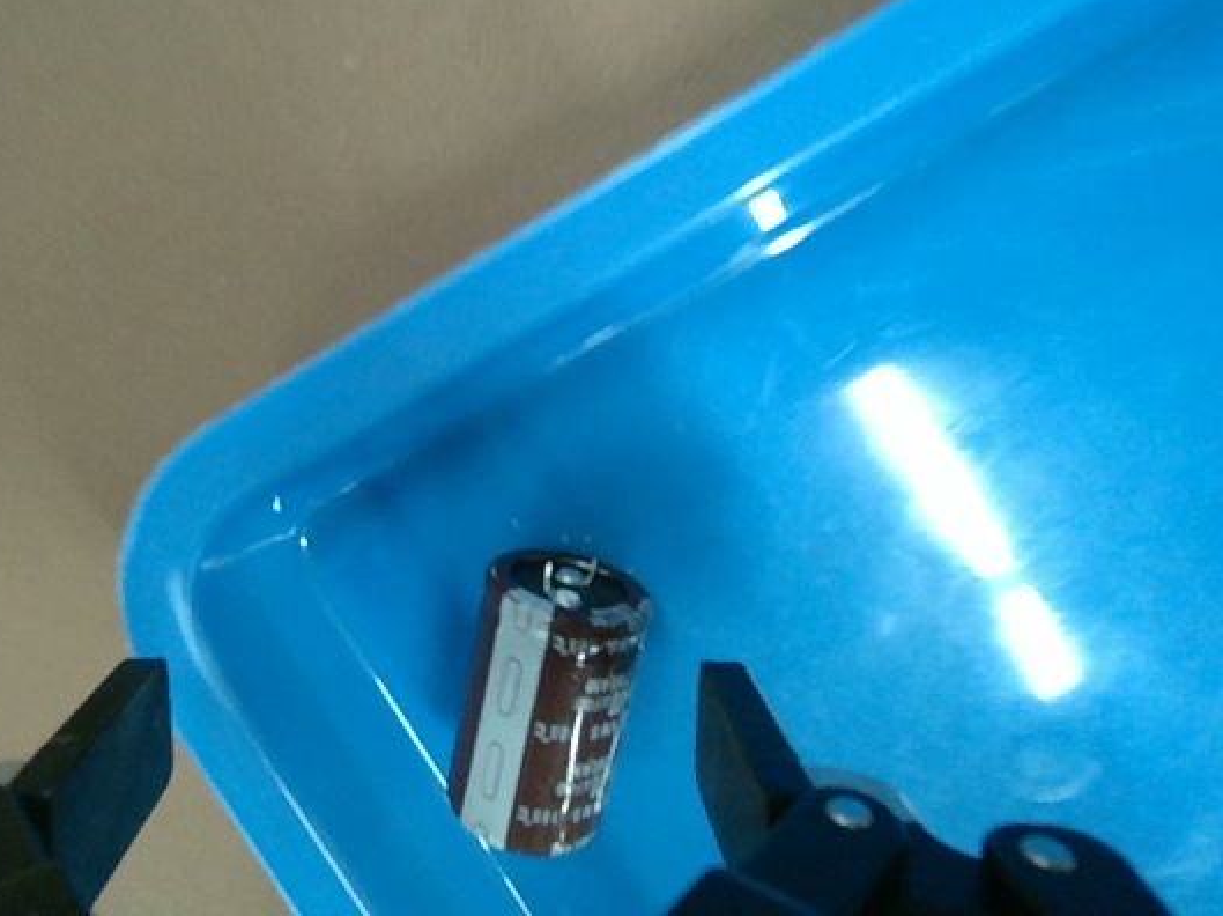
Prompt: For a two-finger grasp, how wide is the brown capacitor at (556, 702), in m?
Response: Somewhere near 0.028 metres.

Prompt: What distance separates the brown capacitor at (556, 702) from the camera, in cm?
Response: The camera is 14.7 centimetres from the brown capacitor at (556, 702).

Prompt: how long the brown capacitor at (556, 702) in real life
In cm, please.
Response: close to 5.2 centimetres

